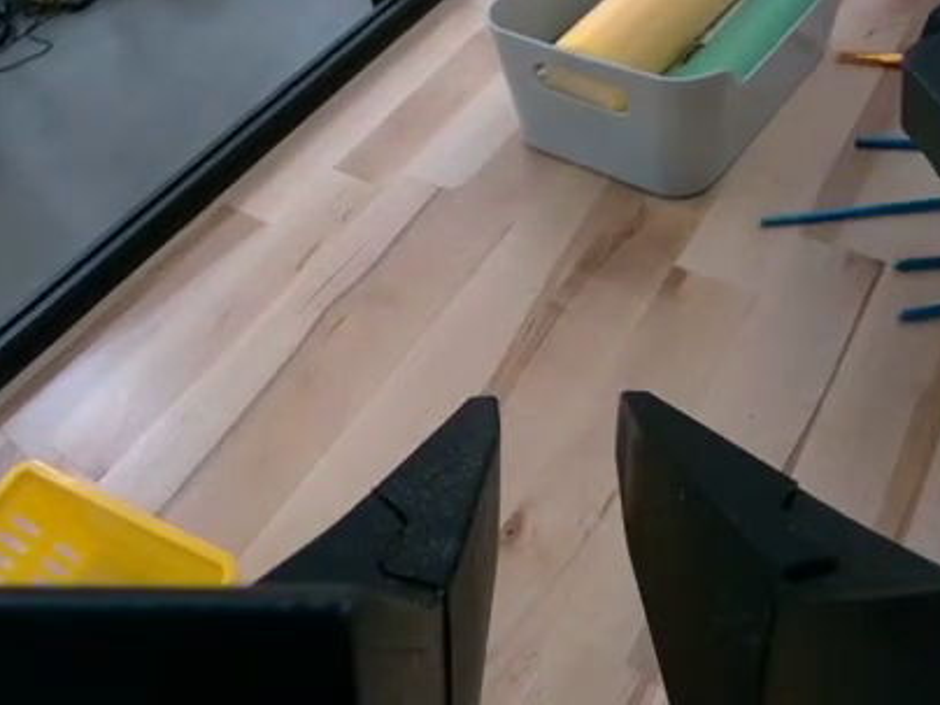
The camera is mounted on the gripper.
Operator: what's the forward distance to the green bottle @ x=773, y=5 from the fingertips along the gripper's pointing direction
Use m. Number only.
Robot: 0.344
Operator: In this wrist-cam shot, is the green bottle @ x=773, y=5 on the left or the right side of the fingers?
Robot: right
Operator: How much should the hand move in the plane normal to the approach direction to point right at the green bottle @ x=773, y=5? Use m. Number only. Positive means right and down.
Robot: [0.145, -0.063]
